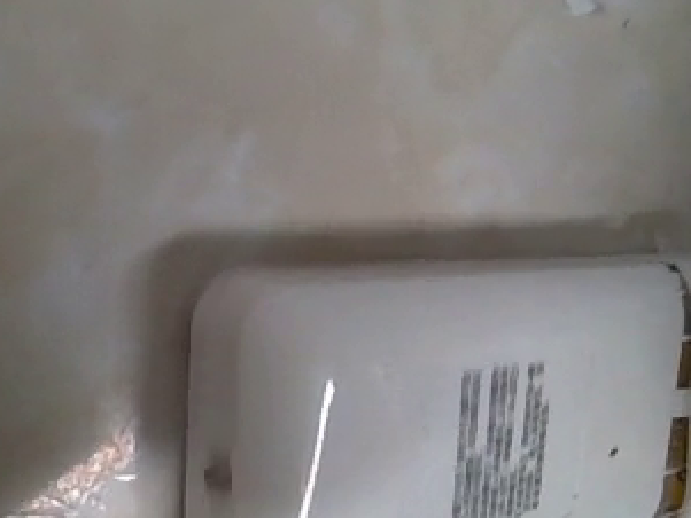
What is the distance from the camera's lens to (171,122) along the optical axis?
0.399ft

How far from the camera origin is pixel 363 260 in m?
0.146

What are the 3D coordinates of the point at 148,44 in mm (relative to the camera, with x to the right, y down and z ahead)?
(-26, -28, 119)

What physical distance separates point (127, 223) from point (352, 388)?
3.9 centimetres

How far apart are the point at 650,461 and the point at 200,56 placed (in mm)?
110

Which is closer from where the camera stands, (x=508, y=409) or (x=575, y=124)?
(x=508, y=409)

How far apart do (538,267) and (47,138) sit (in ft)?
0.276

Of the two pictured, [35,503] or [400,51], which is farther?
[400,51]

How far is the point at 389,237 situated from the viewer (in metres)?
0.149

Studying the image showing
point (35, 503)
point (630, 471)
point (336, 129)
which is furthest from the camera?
point (630, 471)

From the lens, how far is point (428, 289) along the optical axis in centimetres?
13.6

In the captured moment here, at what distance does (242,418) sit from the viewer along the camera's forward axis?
121 mm

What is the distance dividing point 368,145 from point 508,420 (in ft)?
0.158

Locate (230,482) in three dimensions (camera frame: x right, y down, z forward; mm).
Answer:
(-15, 30, 119)

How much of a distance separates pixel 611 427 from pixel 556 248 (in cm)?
3.4

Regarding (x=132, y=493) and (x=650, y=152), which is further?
(x=650, y=152)

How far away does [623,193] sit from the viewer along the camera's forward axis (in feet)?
0.610

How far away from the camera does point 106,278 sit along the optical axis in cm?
11.8

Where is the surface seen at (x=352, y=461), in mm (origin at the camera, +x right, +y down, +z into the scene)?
(1, 28, 126)

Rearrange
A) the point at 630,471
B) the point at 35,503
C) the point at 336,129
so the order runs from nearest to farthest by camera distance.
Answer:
the point at 35,503 < the point at 336,129 < the point at 630,471

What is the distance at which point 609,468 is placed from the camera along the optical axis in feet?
0.534

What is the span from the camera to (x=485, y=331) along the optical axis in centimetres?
14.2
